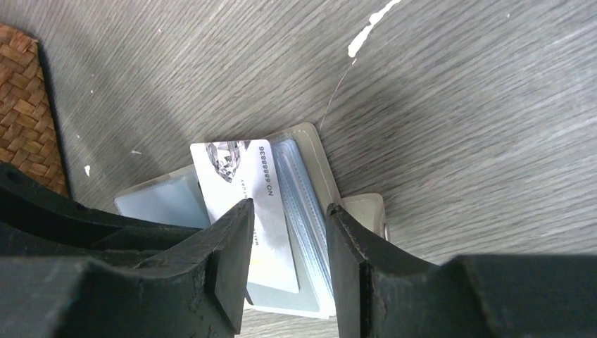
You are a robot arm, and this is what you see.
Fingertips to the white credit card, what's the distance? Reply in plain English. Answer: Distance from the fingertips to the white credit card: 3.5 centimeters.
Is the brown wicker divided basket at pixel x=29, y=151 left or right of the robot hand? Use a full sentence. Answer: With the gripper as reference, the brown wicker divided basket sits to the left.
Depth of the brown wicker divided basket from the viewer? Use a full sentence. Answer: The depth of the brown wicker divided basket is 21.7 centimeters.
